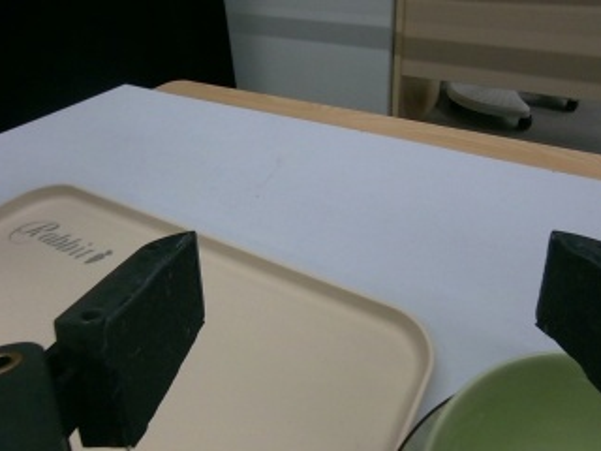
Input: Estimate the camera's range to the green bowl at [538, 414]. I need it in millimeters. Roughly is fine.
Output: 148 mm.
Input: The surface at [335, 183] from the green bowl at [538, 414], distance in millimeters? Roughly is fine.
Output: 258 mm.
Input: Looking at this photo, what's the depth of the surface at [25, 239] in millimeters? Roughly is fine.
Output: 341 mm.
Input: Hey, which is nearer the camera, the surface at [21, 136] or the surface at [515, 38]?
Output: The surface at [21, 136].
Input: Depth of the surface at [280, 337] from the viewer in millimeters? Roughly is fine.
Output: 240 mm.
